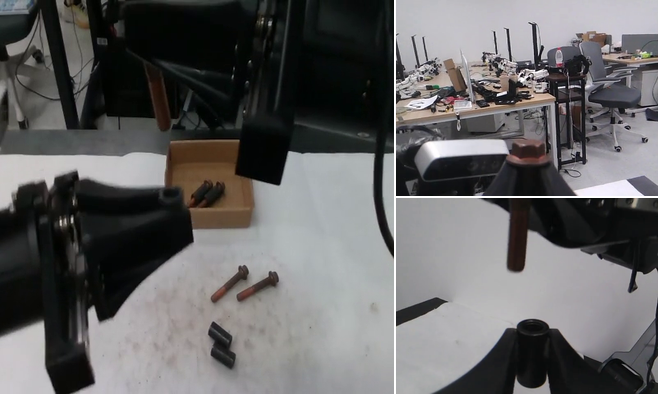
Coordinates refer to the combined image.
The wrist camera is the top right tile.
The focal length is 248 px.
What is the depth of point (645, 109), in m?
3.285
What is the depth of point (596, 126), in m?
2.854
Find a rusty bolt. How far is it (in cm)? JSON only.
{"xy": [528, 152], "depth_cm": 10.9}
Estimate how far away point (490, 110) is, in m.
1.671
